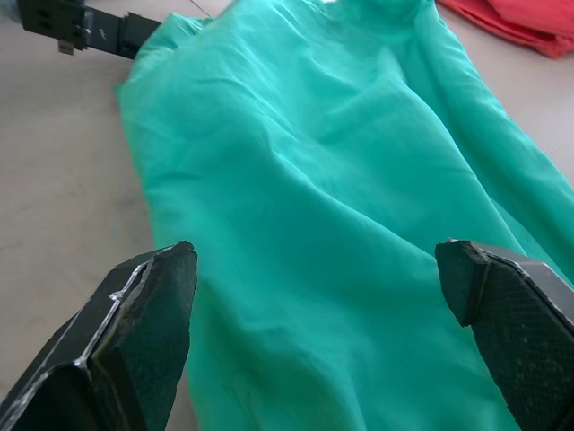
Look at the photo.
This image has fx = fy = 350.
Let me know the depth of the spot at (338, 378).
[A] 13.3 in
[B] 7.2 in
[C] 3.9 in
C
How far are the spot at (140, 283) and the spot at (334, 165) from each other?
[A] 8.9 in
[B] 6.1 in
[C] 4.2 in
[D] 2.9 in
C
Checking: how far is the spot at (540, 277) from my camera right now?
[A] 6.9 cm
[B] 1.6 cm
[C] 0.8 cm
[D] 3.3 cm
A
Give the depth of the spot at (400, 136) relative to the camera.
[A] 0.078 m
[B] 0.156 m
B
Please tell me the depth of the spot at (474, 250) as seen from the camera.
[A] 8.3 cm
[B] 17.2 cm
A
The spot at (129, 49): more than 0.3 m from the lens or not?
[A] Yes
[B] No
B
